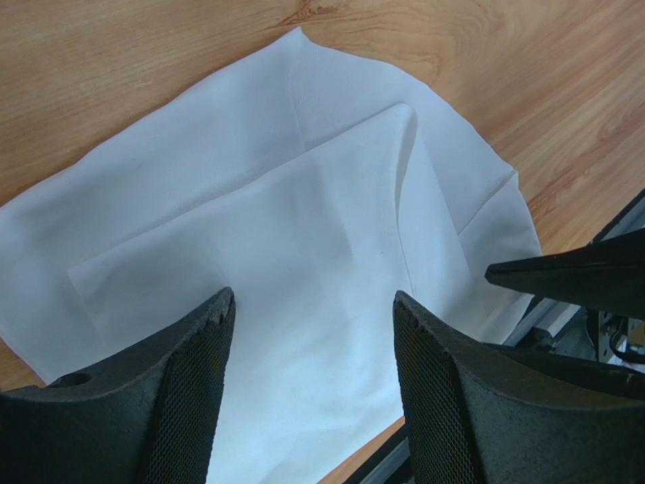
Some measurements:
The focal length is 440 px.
**What is the forward (approach-axis) distance from the jaw tips to the white underwear seen at x=312, y=222? Answer in a sentence.**
The forward offset of the white underwear seen at x=312, y=222 from the gripper's fingertips along the gripper's pointing direction is 33 millimetres.

